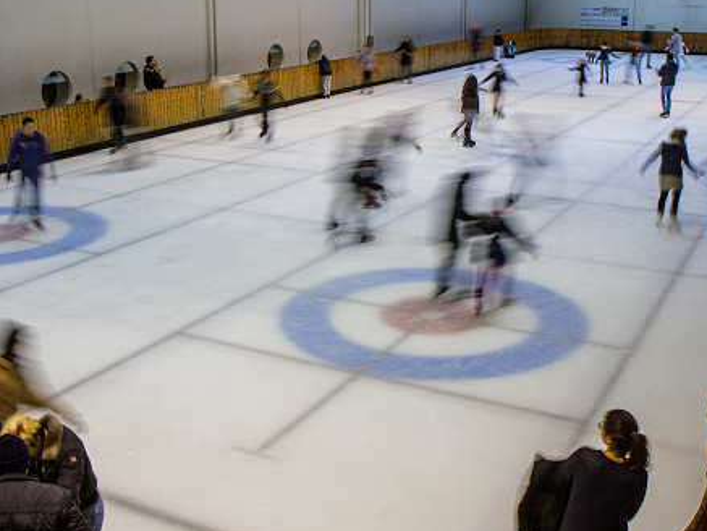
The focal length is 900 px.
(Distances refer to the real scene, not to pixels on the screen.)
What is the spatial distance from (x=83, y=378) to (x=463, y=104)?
12.2 meters

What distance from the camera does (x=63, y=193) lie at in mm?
15828

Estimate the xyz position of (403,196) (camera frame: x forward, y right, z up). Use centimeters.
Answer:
(1551, 86, 118)

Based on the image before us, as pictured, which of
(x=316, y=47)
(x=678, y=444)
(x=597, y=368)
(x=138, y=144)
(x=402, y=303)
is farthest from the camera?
(x=316, y=47)

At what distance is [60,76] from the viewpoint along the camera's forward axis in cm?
2057

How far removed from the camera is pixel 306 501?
664cm

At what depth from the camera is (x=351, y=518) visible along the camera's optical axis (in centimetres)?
641

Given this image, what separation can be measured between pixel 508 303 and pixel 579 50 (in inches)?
1467

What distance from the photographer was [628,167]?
17771mm

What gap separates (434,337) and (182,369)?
106 inches

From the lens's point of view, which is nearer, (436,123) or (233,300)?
(233,300)

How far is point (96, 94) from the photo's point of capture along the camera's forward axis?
71.4 ft

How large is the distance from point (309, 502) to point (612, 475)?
2918 millimetres

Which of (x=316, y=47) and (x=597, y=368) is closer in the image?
(x=597, y=368)

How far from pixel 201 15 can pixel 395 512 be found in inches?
812

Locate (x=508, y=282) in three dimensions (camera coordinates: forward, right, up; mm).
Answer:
(11066, 1895, -206)

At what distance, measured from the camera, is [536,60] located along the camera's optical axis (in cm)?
3968

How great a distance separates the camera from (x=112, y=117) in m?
18.2

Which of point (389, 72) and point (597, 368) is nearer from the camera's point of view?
point (597, 368)

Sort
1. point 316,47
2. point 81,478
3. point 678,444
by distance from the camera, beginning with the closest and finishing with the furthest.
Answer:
point 81,478
point 678,444
point 316,47

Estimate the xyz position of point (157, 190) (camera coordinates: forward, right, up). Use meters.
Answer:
(16.10, -3.53, 1.35)

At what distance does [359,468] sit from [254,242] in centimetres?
637

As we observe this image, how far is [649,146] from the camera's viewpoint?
1986 centimetres
